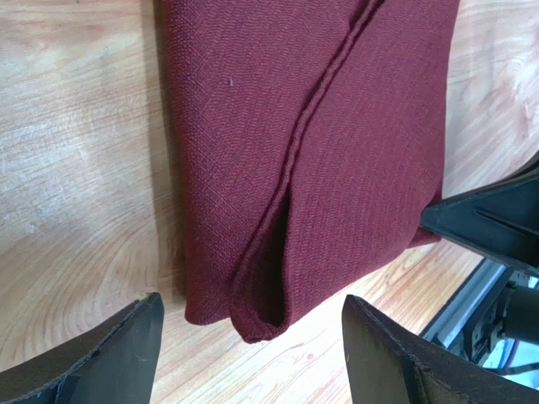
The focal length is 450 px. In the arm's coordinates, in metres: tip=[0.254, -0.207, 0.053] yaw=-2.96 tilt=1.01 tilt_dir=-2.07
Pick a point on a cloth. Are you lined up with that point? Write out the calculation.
Cloth: at (307, 77)
Where the gripper would land if it went straight down: (168, 284)
Gap right in the image ≈ 0.078 m
Gap up in the image ≈ 0.092 m
Image right, in the arm's axes = (cos(yaw), sin(yaw)) = (cos(-2.96), sin(-2.96)) = (-0.984, -0.181)
Image up, in the arm's axes = (-sin(yaw), cos(yaw)) = (0.181, -0.984)
Move = gap right × image right + gap up × image up = 0.078 × (-0.984, -0.181) + 0.092 × (0.181, -0.984) = (-0.060, -0.105) m
New position = tip + move = (0.254, -0.207) + (-0.060, -0.105) = (0.194, -0.312) m
Distance to move = √((-0.060)² + (-0.105)²) = 0.121 m
Lined up (within 0.02 m)? 0.121 ≥ 0.02, so no
